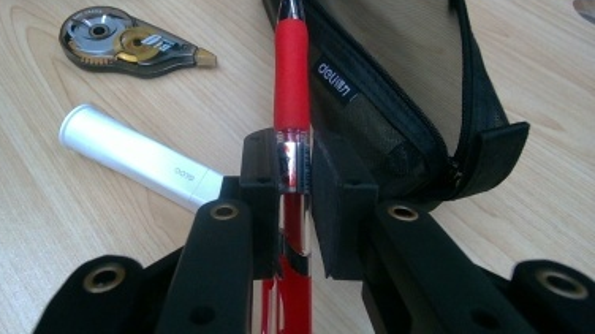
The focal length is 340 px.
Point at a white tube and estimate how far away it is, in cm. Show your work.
Location: (95, 135)
Edge pixels: (131, 176), (150, 139)
Span in the image = √((150 − 131)² + (176 − 139)²) = 42 px
Physical span ≈ 2.1 cm
Distance = focal length × physical span / span in the image = 340 × 2.1 / 42 = 17.0 cm
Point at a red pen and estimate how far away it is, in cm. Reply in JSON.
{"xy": [285, 290], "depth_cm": 9.4}
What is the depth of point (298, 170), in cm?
10.4
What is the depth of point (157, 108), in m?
0.211
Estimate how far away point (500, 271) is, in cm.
17.2
